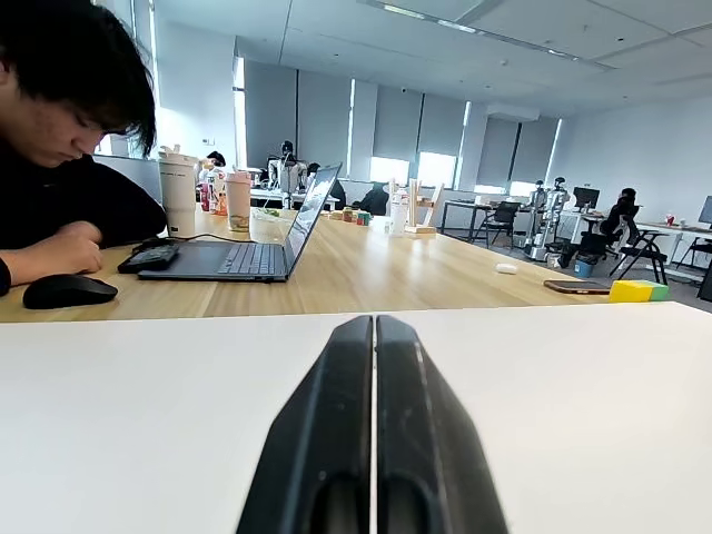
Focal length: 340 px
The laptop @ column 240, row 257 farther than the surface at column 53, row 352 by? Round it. about 34 cm
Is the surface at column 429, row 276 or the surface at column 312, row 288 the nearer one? the surface at column 312, row 288
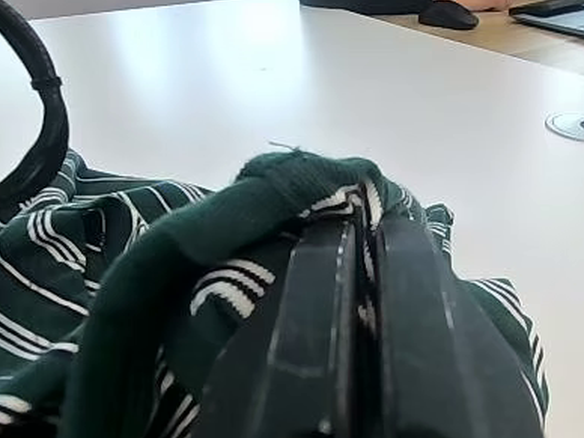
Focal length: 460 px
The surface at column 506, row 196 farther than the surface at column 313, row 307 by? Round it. about 21 cm
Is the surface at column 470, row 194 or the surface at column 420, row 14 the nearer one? the surface at column 470, row 194
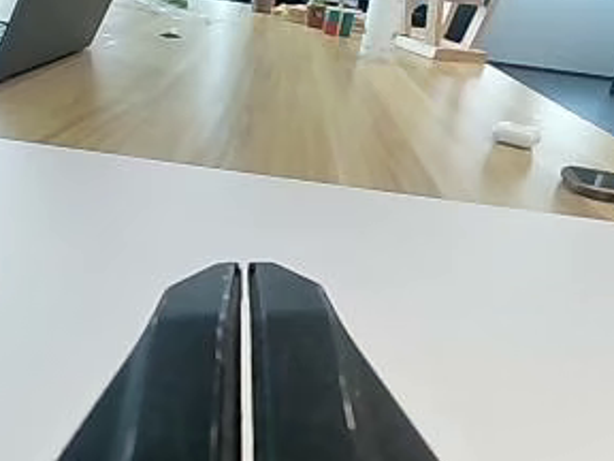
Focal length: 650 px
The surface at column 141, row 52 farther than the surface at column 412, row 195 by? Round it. about 45 cm
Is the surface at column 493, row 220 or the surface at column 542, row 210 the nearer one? the surface at column 493, row 220
